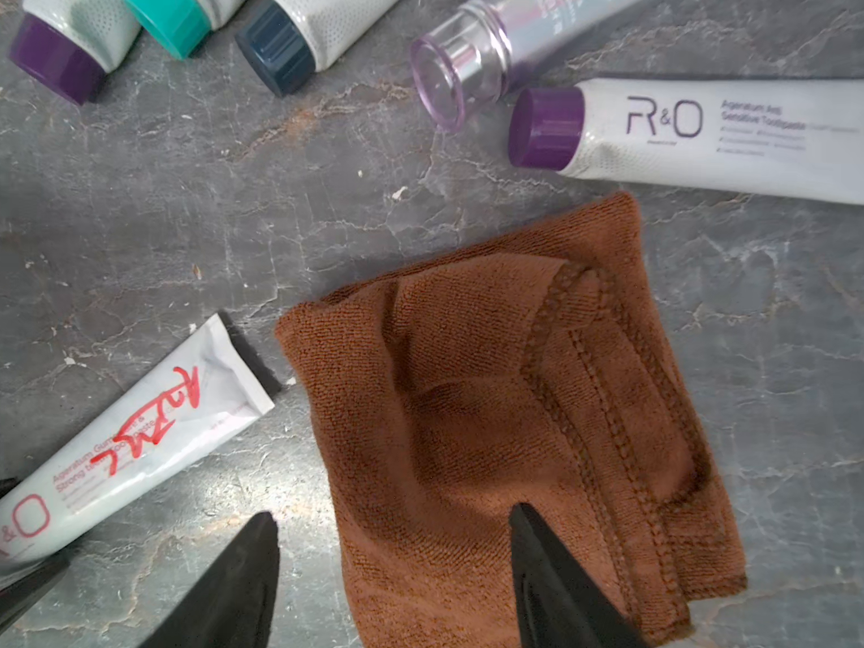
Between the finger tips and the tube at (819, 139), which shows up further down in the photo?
the finger tips

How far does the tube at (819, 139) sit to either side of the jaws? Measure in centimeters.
16.5 right

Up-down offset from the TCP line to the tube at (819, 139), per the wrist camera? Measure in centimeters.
8.4 up

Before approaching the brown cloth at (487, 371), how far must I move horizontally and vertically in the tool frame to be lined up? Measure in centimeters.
3.1 right and 2.1 up

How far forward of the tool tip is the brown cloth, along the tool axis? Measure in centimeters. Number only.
4.5

